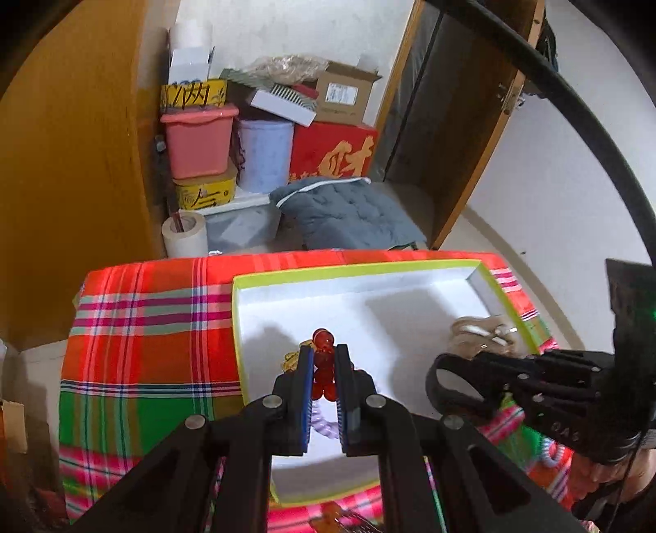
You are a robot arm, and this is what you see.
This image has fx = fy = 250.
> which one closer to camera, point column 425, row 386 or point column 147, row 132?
Between point column 425, row 386 and point column 147, row 132, the one more in the foreground is point column 425, row 386.
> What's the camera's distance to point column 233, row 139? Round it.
The depth of point column 233, row 139 is 0.71 m.
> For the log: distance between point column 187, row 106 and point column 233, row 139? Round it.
Going straight from point column 187, row 106 to point column 233, row 139 covers 0.25 m.
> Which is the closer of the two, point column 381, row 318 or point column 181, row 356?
Between point column 181, row 356 and point column 381, row 318, the nearer to the camera turns out to be point column 181, row 356.
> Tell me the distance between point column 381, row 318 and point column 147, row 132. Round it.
The straight-line distance between point column 381, row 318 and point column 147, row 132 is 0.60 m.
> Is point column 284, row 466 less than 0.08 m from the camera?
No
